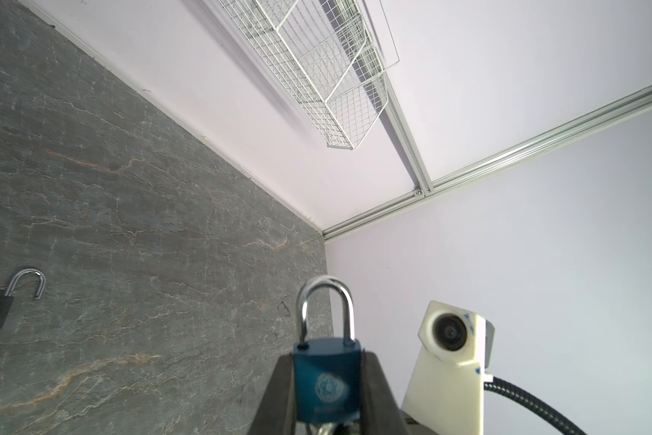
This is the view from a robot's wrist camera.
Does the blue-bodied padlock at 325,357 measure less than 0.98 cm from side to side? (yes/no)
No.
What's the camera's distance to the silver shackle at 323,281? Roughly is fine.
9 cm.
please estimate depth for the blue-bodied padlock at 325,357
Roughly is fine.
9 cm or so.
